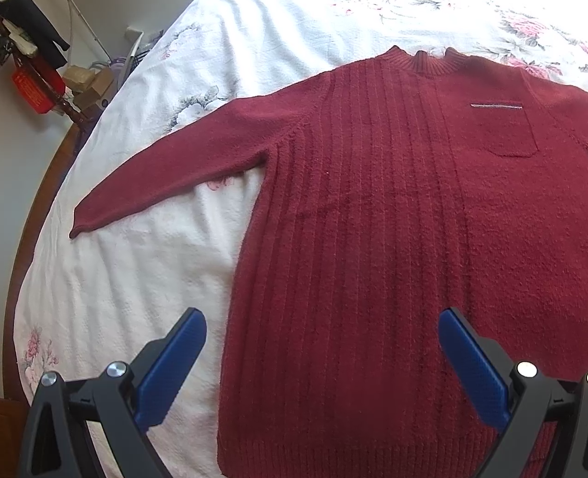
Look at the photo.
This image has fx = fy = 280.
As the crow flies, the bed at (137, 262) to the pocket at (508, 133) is 20.7 in.
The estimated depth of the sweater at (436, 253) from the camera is 9.3 in.
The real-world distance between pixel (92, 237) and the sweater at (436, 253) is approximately 20.1 in.
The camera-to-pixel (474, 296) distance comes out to 8.2 in.
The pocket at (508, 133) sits 10.8 in from the camera.
